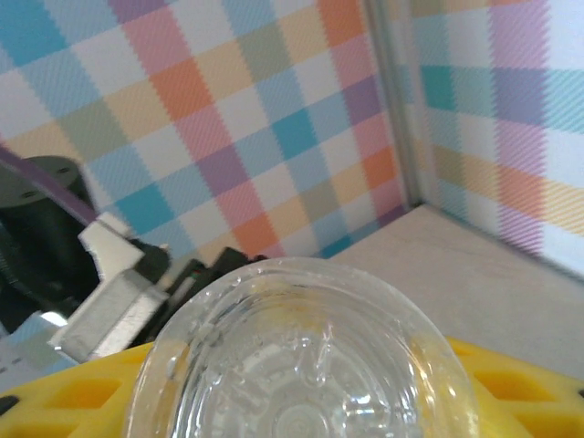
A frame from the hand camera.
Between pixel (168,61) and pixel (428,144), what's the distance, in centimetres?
Best guess: 56.8 centimetres.
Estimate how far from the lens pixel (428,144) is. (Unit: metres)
It's about 0.806 metres away.
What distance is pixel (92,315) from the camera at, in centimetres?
It's roughly 14.7 centimetres from the lens.
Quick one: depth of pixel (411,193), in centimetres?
It's roughly 94.2 centimetres from the lens.
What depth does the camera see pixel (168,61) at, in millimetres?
Its depth is about 634 millimetres.
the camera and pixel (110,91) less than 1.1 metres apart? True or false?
true
